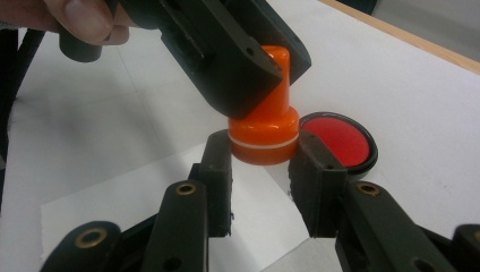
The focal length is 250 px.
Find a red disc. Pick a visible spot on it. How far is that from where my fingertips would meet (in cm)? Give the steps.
Where the fingertips would meet: pixel (259, 150), depth ≈ 11.2 cm
Red disc: pixel (342, 137), depth ≈ 20.3 cm
Ahead = object depth − fingertip depth = 20.3 − 11.2 = 9.1 cm
Right of the fingertips ≈ 7.6 cm
Down from the fingertips ≈ -0.5 cm
Distance = √(ahead² + right² + down²) = √(9.1² + 7.6² + (-0.5)²) = 11.9 cm
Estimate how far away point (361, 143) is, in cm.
19.9
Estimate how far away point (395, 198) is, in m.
0.179
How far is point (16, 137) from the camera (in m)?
0.201
